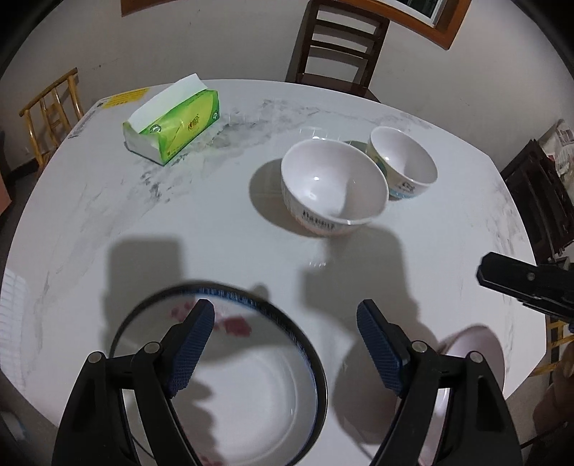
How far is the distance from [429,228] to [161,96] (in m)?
0.433

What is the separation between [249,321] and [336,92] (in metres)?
0.517

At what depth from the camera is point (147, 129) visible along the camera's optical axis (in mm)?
219

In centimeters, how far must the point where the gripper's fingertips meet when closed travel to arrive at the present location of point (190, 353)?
6.7

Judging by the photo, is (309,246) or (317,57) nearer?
(309,246)

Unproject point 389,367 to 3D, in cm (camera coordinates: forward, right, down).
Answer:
(7.0, 4.0, 4.9)

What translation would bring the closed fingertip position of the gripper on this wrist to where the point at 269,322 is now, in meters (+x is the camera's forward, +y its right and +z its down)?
(0.034, -0.013, 0.027)

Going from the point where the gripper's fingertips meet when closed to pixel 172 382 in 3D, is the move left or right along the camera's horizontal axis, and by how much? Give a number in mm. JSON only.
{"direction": "left", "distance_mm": 40}

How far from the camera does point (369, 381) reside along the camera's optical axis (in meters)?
0.186

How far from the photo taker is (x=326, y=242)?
0.247 metres

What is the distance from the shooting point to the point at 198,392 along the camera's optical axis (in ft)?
0.503

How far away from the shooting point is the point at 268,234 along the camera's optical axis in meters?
0.241

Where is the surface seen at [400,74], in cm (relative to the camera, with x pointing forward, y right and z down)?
(74.9, 57.2, -84.5)

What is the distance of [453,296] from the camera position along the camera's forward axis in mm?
242

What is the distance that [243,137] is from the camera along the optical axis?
1.001 ft

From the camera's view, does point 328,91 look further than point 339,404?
Yes

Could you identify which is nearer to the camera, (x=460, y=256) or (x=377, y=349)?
(x=377, y=349)

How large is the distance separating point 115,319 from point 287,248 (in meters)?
0.210

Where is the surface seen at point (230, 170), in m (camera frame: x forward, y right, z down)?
(0.274, -0.073, -0.097)

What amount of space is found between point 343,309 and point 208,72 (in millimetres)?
1100

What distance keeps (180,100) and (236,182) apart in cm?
15.3

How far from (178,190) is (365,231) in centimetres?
24.0

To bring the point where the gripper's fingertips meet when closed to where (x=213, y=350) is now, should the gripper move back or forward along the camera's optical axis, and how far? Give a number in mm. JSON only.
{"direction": "forward", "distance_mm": 39}

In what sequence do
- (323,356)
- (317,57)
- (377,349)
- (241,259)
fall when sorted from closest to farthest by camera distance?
(377,349)
(323,356)
(241,259)
(317,57)

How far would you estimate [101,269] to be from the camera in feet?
0.630

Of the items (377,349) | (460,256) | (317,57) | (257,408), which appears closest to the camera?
(377,349)

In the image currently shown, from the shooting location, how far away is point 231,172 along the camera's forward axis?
27.2 centimetres
